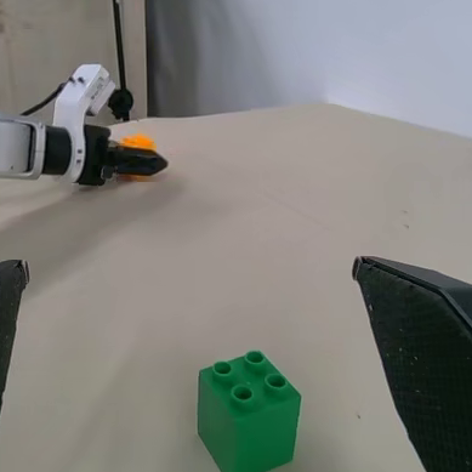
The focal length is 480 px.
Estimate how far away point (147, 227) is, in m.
0.418
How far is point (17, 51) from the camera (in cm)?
110.3
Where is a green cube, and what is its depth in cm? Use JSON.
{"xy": [250, 416], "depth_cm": 17.5}
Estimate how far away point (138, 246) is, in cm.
38.5
